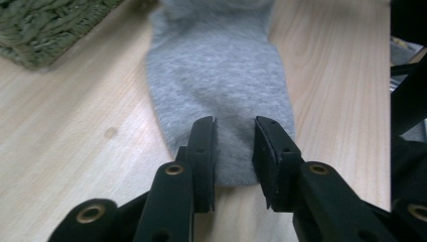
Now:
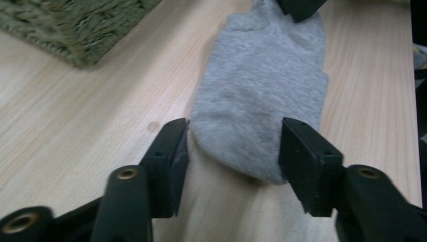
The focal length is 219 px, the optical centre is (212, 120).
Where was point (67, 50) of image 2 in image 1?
[14, 51]
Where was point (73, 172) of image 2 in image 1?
[17, 185]
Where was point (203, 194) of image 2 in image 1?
hidden
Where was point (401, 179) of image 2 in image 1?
[370, 183]
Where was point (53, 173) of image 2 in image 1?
out of view
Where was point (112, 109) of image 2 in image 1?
[66, 114]
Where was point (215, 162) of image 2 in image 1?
hidden
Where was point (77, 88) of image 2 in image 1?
[28, 92]
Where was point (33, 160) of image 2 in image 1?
out of view
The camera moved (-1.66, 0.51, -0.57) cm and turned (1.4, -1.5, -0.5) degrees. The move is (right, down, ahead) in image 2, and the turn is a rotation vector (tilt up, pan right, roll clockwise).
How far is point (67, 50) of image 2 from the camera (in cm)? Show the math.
In image 1: (14, 51)
Lens distortion: small
Corrected for the turn = (14, 51) rotated by (-1.4, 1.5, 0.5) degrees = (26, 57)
Shift in x = 26 − 67 = -41 px
Pixels from centre = 26 − 212 = -186 px
Depth = (focal length × move right − pixels from centre × move ahead) ÷ shift = (219 × (-1.66) − (-186) × (-0.57)) ÷ (-41) = (-363.54 − 106.02) ÷ (-41) = -469.56 ÷ (-41) = 11.5 cm
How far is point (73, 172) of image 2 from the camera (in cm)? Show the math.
In image 1: (17, 185)
Lens distortion: small
Corrected for the turn = (17, 185) rotated by (-1.4, 1.5, 0.5) degrees = (25, 188)
Shift in x = 25 − 73 = -48 px
Pixels from centre = 25 − 212 = -187 px
Depth = (focal length × move right − pixels from centre × move ahead) ÷ shift = (219 × (-1.66) − (-187) × (-0.57)) ÷ (-48) = (-363.54 − 106.59) ÷ (-48) = -470.13 ÷ (-48) = 9.8 cm
